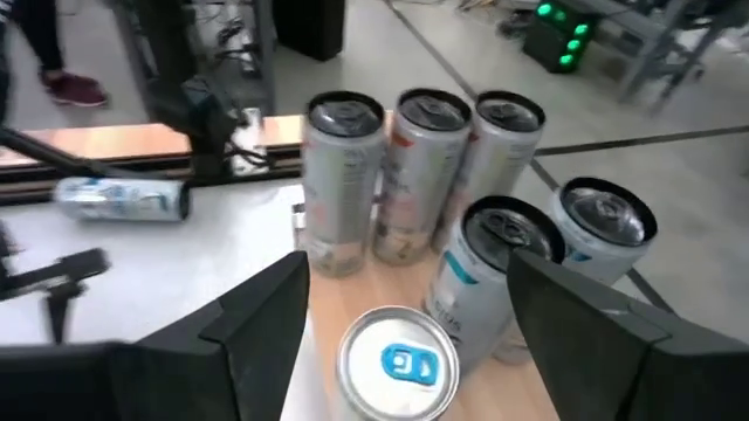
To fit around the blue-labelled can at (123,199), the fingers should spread 55 mm.
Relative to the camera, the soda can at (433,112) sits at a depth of 269 mm.
